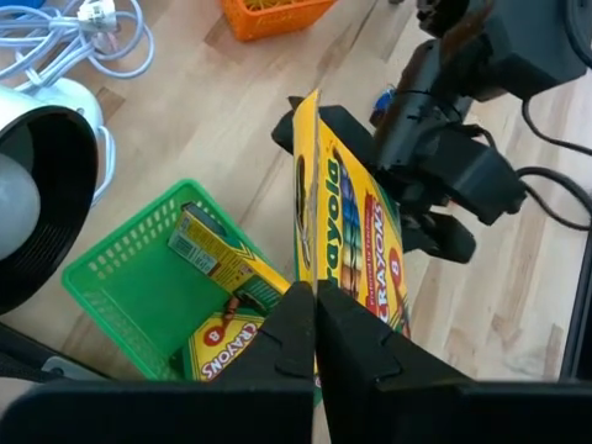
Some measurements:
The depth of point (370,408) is 0.062 m.
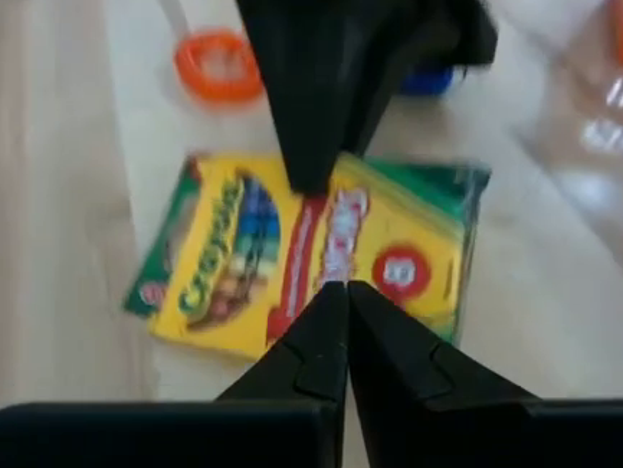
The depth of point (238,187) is 0.178 m.
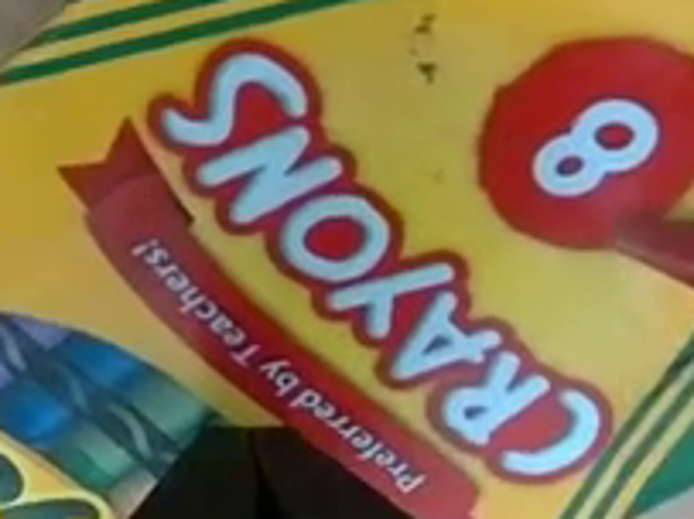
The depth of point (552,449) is 0.106 m.
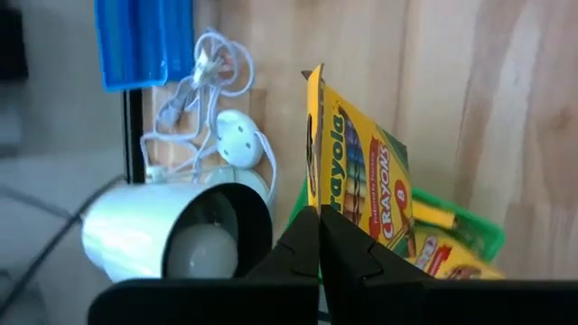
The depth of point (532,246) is 0.234 m.
